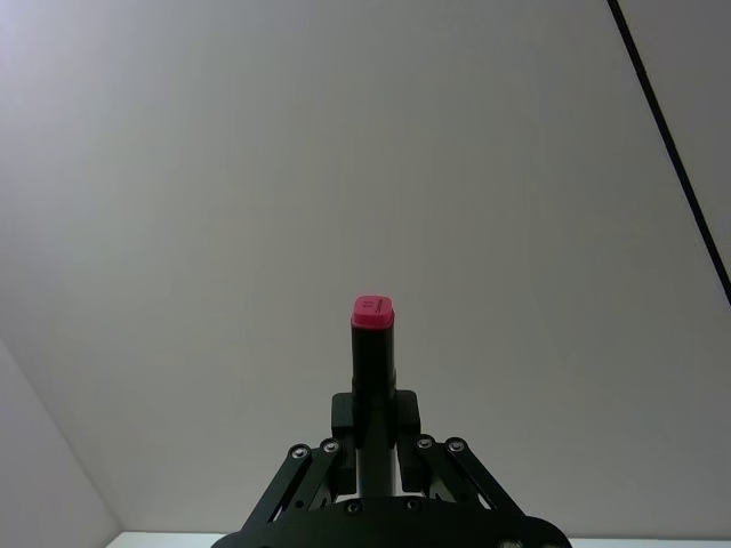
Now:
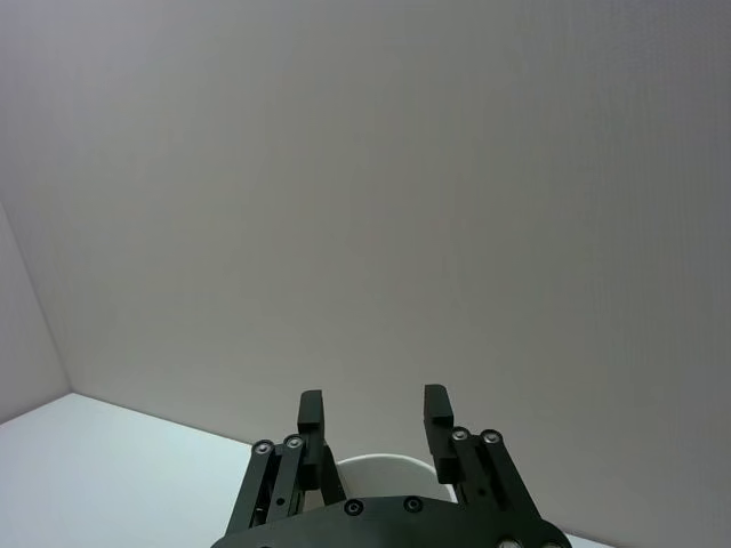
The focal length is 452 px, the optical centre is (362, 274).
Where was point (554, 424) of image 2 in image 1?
[556, 449]
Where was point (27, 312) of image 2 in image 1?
[70, 469]
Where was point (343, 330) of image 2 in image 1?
hidden
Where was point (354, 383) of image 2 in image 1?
hidden
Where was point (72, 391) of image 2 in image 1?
[124, 529]
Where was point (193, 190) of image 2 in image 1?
[208, 329]
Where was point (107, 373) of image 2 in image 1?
[158, 506]
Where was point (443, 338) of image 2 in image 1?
[450, 403]
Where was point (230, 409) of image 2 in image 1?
hidden
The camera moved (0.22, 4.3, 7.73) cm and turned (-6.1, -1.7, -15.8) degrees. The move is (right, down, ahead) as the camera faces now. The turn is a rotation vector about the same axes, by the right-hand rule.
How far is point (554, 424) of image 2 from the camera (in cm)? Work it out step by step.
Same point in image 1: (556, 449)
Lens distortion: small
Corrected for the turn = (556, 449) rotated by (6.1, 1.7, 15.8) degrees = (517, 444)
Shift in x = 517 - 554 = -37 px
Pixels from centre = 517 - 362 = 155 px
Depth = (focal length * move right - pixels from centre * move ahead) / shift = (452 * 0.22 - 155 * 7.73) / (-37) = (99.44 - 1198.15) / (-37) = -1098.71 / (-37) = 29.7 cm
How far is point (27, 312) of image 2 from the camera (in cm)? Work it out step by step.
Same point in image 1: (70, 469)
Lens distortion: small
Corrected for the turn = (70, 469) rotated by (6.1, 1.7, 15.8) degrees = (63, 332)
Shift in x = 63 - 27 = 36 px
Pixels from centre = 63 - 362 = -299 px
Depth = (focal length * move right - pixels from centre * move ahead) / shift = (452 * 0.22 - (-299) * 7.73) / 36 = (99.44 - (-2311.27)) / 36 = 2410.71 / 36 = 67.0 cm
